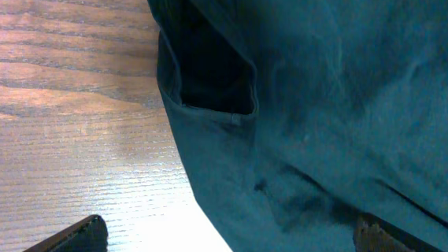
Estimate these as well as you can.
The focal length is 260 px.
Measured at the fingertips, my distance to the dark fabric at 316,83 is 15.9 cm.
